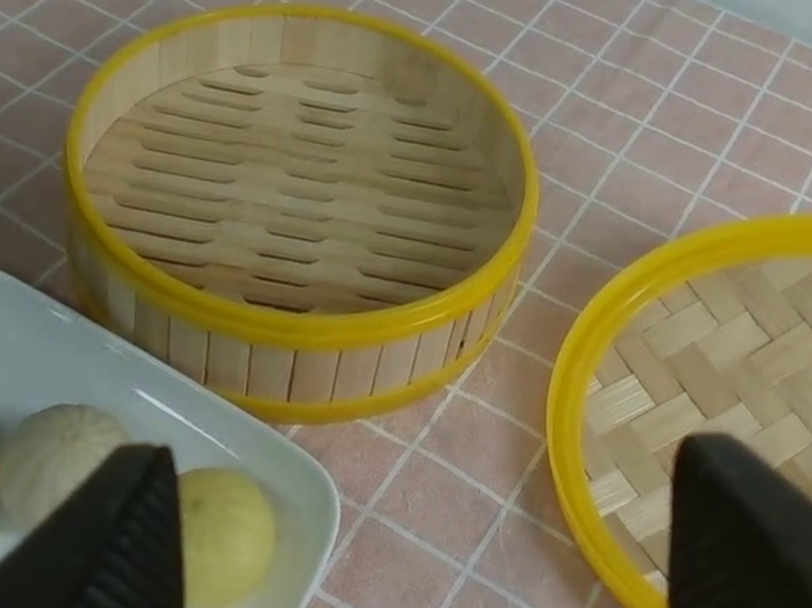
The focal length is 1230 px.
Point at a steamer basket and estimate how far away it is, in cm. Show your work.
Pixel: (302, 181)
Opposite edges: (91, 80), (501, 320)
Size in pixels = √((501 - 91)² + (320 - 80)²) = 475 px
Real size ≈ 23.0 cm
Depth = focal length · real size / size in pixels = 1230 · 23.0 / 475 = 59.6 cm
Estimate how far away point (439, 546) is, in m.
0.51
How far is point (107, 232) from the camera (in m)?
0.53
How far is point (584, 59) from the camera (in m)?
0.77
